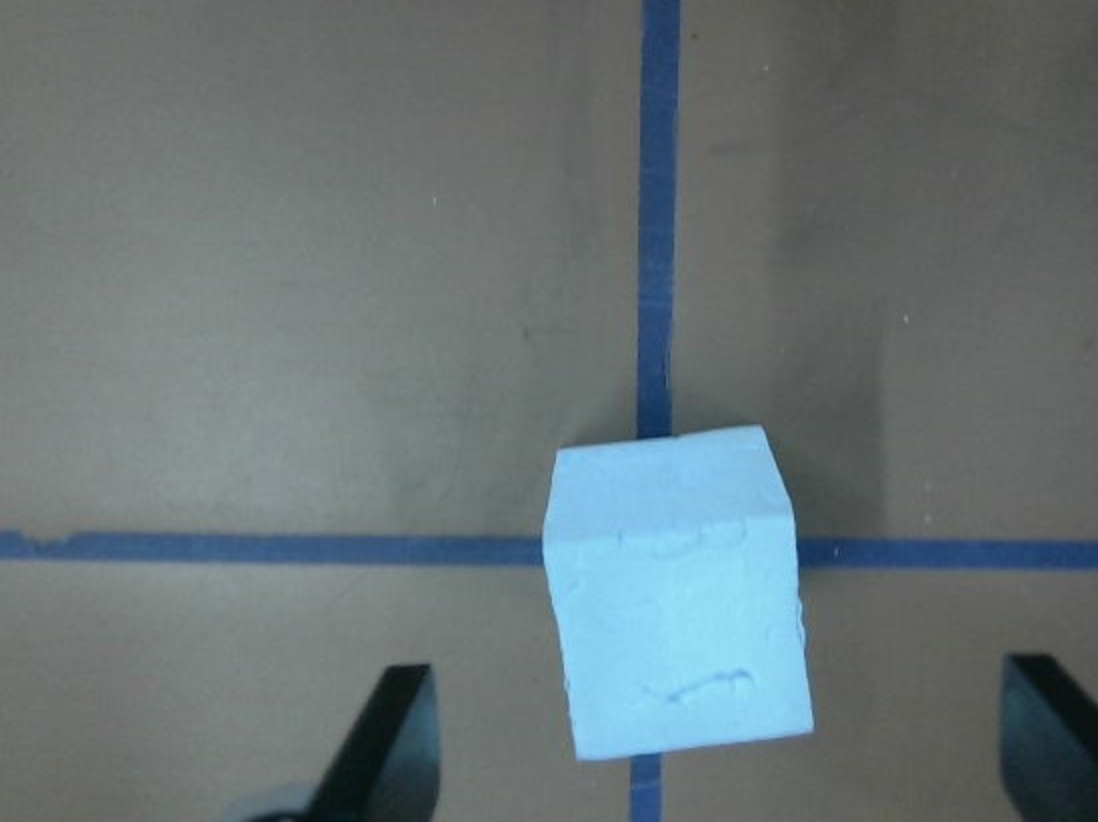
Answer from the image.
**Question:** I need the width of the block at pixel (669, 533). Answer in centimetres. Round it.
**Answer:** 6 centimetres

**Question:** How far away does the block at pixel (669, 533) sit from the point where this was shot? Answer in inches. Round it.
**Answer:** 9 inches

